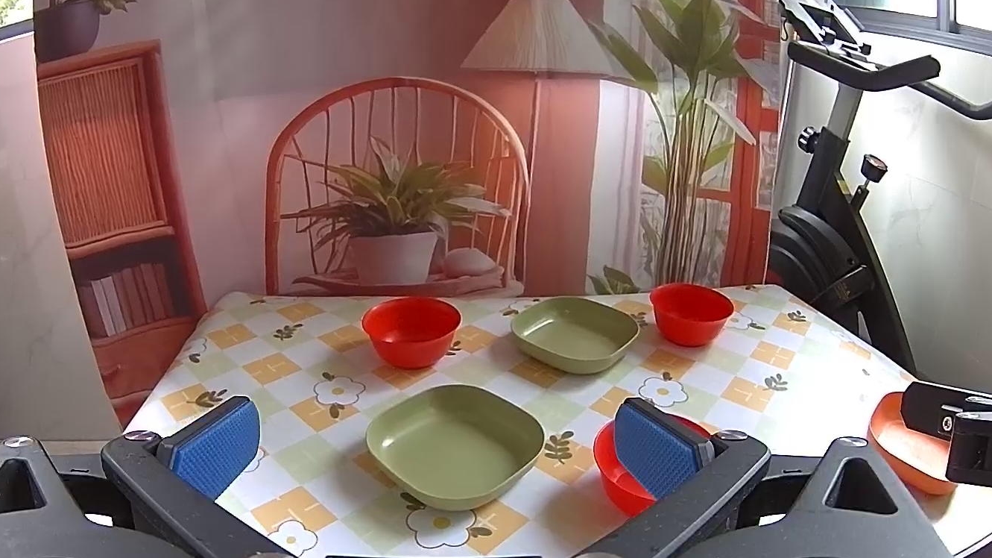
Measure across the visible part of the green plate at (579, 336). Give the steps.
Physical size: about 13.8 cm
Opposite edges: (524, 311), (622, 354)
Size in pixels = sqrt((622 - 524)^2 + (354 - 311)^2) = 107 px
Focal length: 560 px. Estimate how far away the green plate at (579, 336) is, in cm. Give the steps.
Distance = focal length * physical size / size in pixels = 560 * 13.8 / 107 = 72.2 cm
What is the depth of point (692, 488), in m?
0.077
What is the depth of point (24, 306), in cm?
104.9
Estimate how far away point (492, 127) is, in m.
0.815
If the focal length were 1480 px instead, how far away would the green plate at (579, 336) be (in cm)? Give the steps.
Distance = focal length * physical size / size in pixels = 1480 * 13.8 / 107 = 190.9 cm
